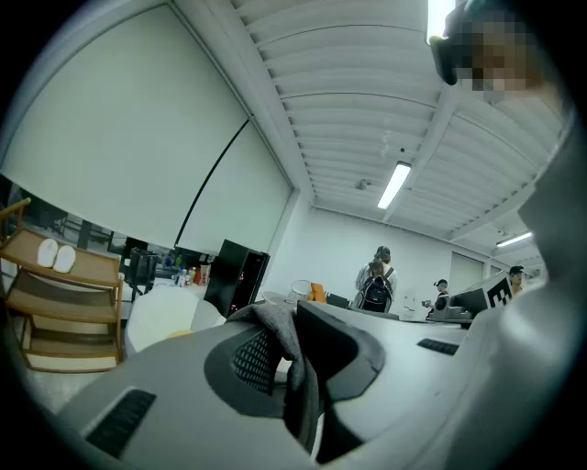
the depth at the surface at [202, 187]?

Close to 1227 mm.

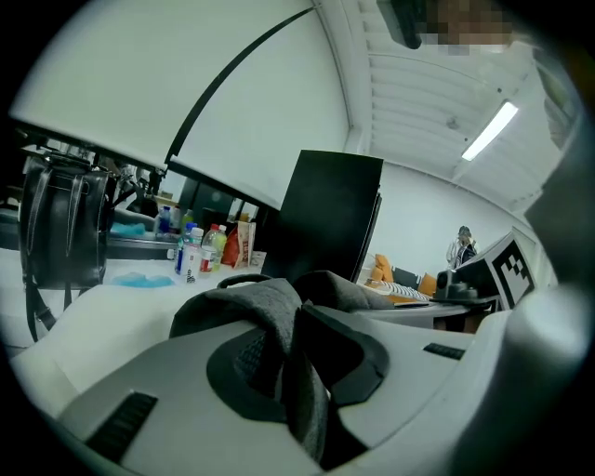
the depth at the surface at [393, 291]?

Close to 1775 mm.

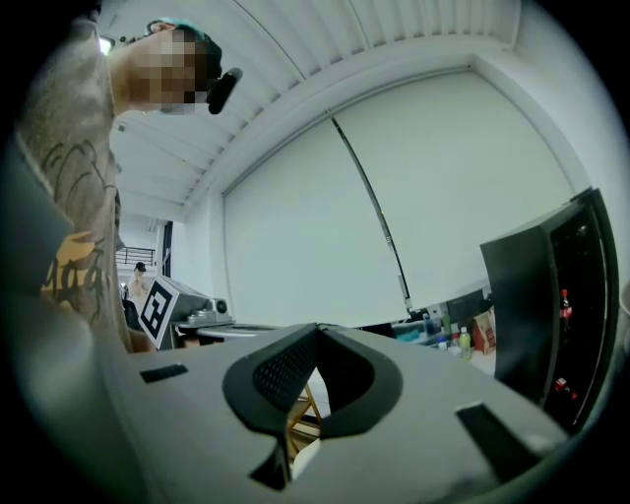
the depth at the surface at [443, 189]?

Close to 695 mm.

